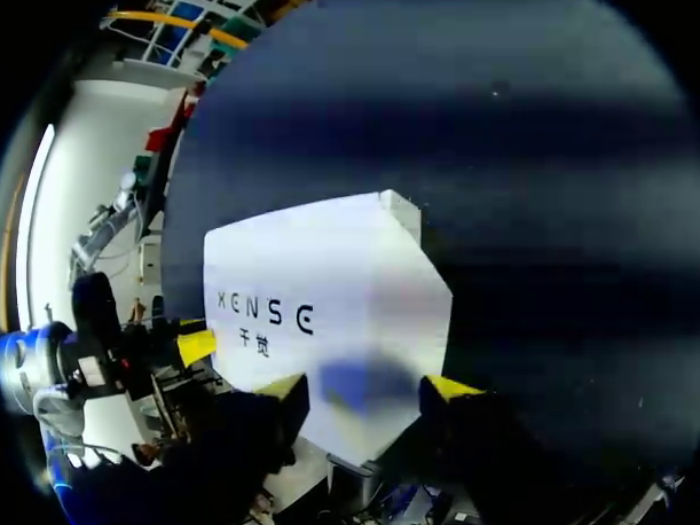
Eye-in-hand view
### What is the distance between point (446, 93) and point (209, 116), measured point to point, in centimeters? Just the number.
50.4

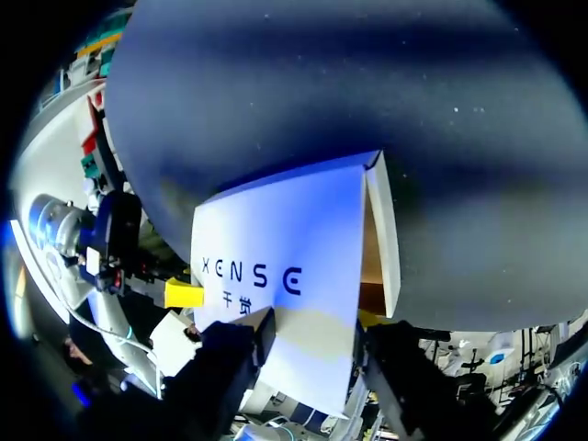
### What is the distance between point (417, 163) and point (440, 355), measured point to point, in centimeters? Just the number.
260.7

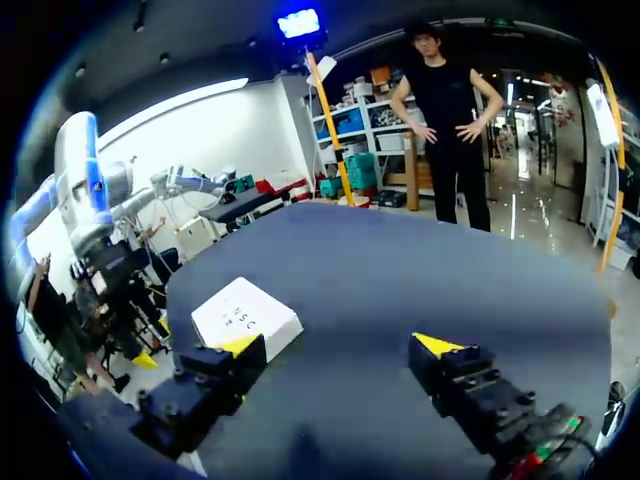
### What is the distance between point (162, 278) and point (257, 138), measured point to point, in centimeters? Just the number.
269.3

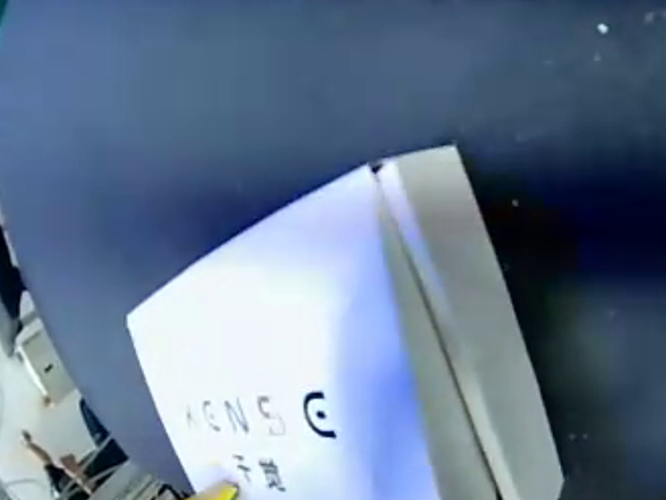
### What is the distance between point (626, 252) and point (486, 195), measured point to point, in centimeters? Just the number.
4.6

